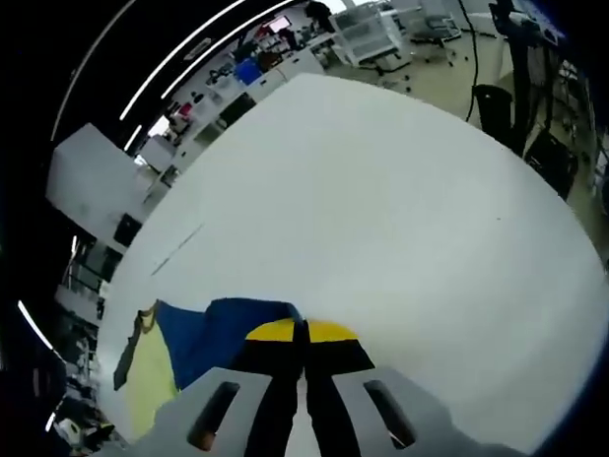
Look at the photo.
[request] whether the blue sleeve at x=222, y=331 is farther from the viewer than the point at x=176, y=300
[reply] no
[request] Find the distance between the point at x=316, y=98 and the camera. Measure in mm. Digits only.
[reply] 435
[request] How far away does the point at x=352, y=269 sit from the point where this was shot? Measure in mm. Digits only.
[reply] 178
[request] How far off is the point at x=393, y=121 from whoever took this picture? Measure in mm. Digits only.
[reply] 244
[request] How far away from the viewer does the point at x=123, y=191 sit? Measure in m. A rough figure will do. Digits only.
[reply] 2.12
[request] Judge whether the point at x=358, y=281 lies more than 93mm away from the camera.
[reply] yes
